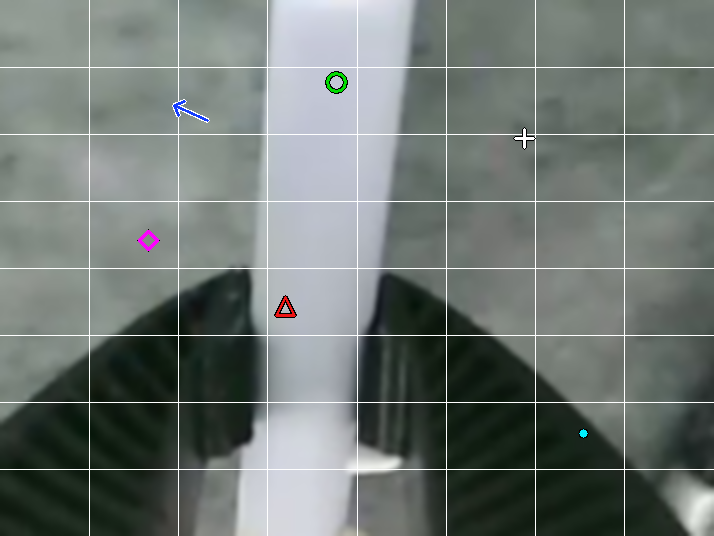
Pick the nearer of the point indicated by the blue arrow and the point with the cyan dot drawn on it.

The point with the cyan dot drawn on it

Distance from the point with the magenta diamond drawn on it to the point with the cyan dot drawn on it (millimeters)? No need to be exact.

61mm

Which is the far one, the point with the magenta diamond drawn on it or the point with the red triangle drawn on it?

The point with the magenta diamond drawn on it

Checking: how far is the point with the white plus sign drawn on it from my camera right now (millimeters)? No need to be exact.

131mm

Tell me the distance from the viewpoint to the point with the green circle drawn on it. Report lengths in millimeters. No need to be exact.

106mm

